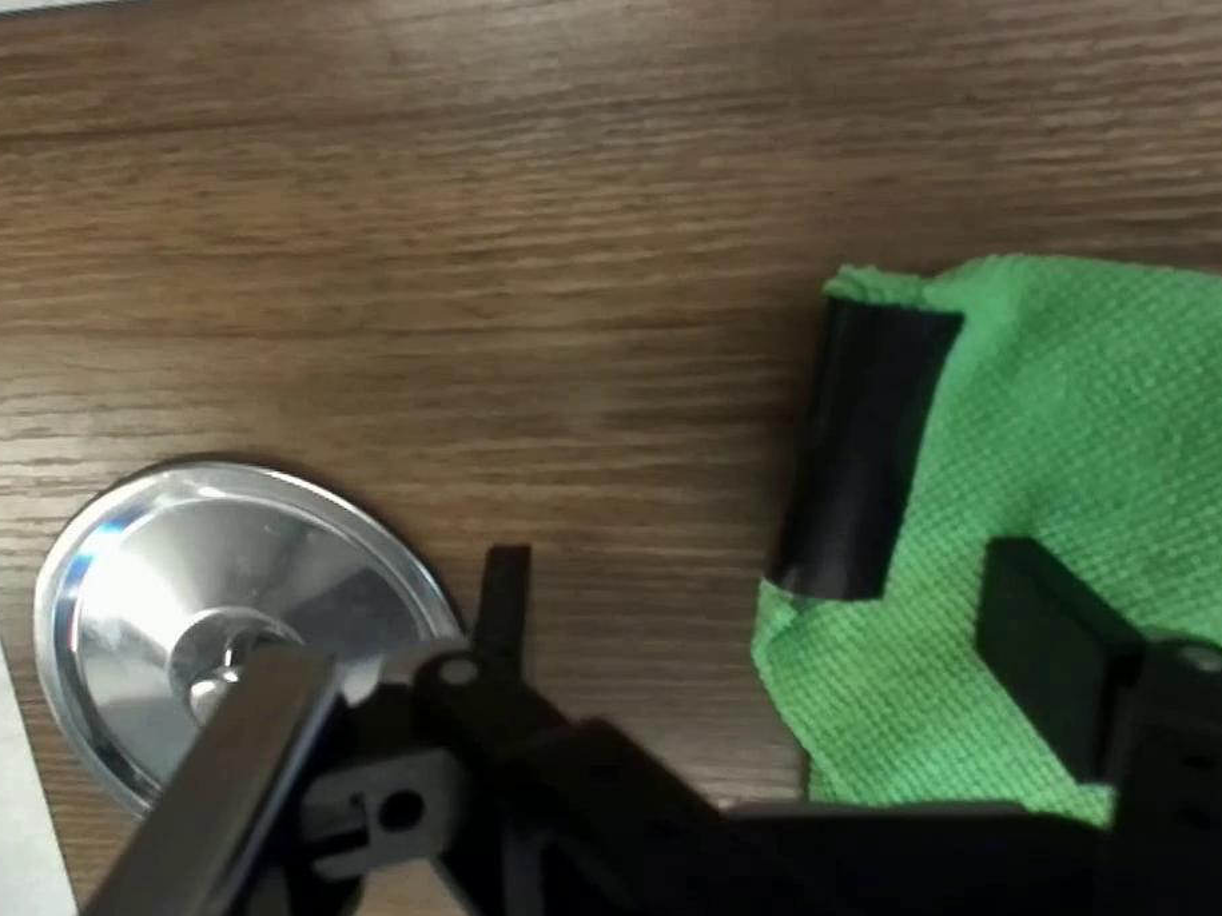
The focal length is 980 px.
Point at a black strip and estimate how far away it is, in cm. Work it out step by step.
Position in the image: (863, 449)
Endpoints: (832, 599), (897, 305)
Apparent span = sqrt((897 - 832)^2 + (599 - 305)^2) = 301 px
Physical span: about 5.4 cm
Depth = focal length * physical span / apparent span = 980 * 5.4 / 301 = 17.6 cm
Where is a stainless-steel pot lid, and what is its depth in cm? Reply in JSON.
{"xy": [221, 574], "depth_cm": 21.5}
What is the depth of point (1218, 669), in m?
0.119
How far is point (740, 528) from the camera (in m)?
0.198
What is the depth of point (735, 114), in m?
0.174
